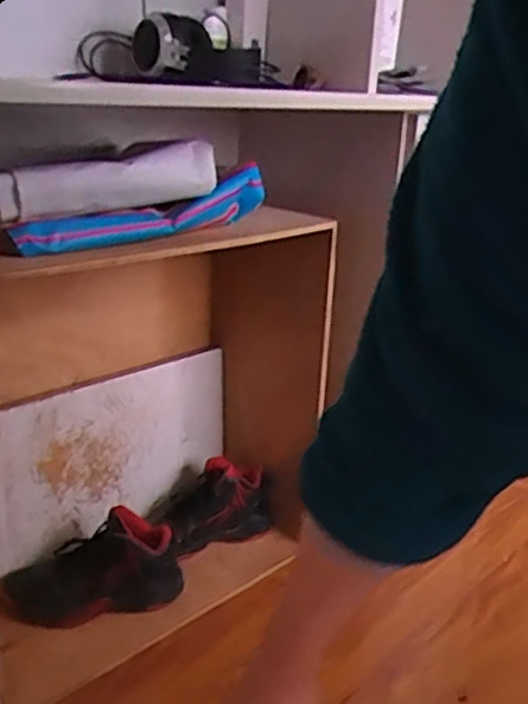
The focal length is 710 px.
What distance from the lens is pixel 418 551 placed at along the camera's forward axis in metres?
0.396

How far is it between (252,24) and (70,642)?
108.8 centimetres

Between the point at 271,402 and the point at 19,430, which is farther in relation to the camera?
the point at 271,402

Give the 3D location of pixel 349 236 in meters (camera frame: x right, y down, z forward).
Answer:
(0.134, -0.181, 1.120)

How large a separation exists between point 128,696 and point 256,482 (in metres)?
0.426

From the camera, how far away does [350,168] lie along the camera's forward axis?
1.079 metres

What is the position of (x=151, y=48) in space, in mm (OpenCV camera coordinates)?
(-167, -451, 1073)

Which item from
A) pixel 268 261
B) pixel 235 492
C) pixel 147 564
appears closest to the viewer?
pixel 268 261

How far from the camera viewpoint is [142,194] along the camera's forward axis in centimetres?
85.4

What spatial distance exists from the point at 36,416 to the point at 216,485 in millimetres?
338

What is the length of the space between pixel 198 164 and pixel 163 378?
0.444 m

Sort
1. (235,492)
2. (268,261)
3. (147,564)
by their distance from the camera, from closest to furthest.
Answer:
(268,261)
(147,564)
(235,492)

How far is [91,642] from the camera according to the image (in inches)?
41.01

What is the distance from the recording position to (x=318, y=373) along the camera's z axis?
3.834ft

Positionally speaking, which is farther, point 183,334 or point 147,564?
point 183,334

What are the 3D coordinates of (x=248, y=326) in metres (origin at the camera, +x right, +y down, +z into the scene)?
(-0.023, -0.038, 1.077)

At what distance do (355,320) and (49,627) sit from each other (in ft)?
2.225

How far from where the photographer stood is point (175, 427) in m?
1.293

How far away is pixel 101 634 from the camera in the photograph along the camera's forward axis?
1.059m

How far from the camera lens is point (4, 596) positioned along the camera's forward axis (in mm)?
1069

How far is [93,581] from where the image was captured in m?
1.090

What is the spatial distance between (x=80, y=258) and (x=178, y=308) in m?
0.456

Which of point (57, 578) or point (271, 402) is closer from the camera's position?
point (57, 578)
